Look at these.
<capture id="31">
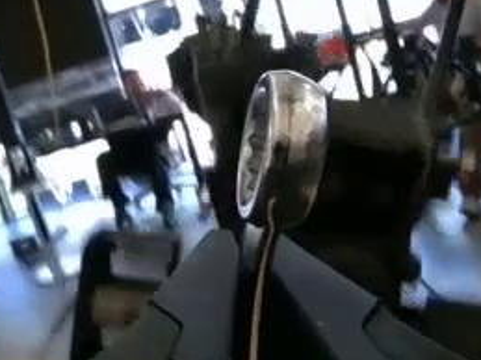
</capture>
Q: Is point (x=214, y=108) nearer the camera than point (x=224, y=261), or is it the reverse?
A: Point (x=224, y=261)
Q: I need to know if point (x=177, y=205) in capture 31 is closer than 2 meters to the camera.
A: No
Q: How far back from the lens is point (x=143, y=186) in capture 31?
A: 4.41 meters
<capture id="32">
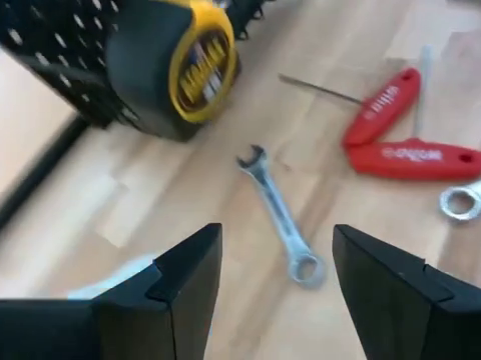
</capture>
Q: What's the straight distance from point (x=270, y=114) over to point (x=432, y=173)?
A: 0.15 meters
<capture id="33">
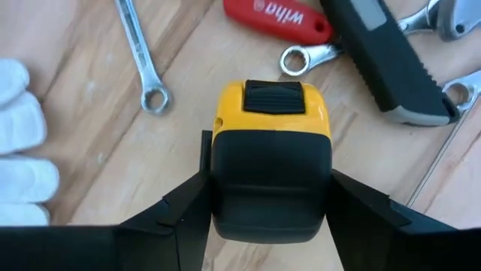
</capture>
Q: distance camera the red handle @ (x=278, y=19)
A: 0.16 meters
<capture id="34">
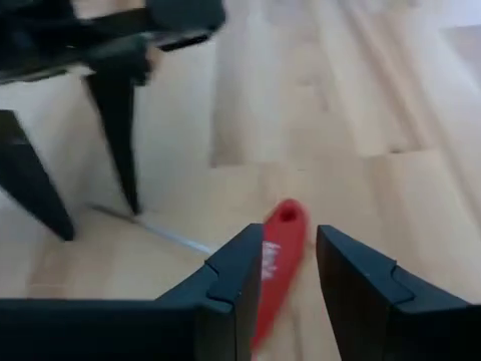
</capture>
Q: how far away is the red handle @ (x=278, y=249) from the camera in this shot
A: 0.14 meters
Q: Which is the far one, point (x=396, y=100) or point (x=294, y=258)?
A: Point (x=396, y=100)
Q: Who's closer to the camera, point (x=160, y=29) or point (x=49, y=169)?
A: Point (x=160, y=29)
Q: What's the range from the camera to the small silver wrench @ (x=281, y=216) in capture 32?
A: 0.23 meters
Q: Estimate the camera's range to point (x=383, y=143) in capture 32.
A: 0.22 meters
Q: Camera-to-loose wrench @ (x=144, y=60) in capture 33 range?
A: 0.18 meters
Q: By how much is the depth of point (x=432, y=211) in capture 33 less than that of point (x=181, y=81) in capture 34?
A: 0.08 meters
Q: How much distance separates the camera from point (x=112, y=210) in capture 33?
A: 0.18 meters
